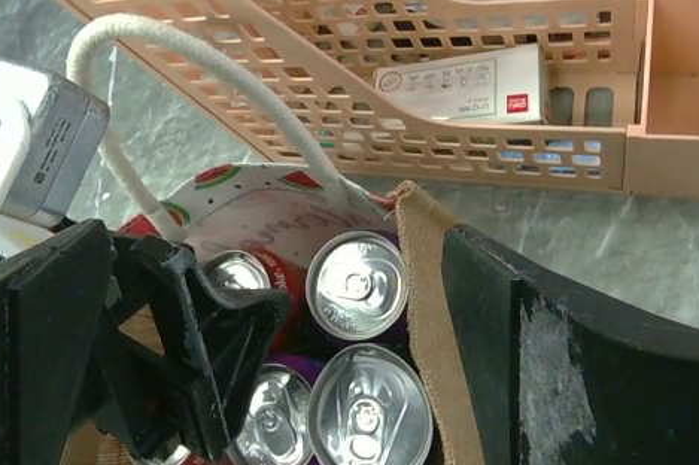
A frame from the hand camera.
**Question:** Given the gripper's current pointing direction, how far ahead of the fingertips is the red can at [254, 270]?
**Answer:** 74 mm

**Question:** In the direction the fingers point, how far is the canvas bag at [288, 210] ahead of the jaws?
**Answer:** 116 mm

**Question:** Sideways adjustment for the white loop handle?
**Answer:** 67 mm to the left

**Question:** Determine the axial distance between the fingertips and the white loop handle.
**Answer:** 105 mm

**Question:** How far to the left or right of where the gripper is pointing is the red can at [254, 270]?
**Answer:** 20 mm to the left

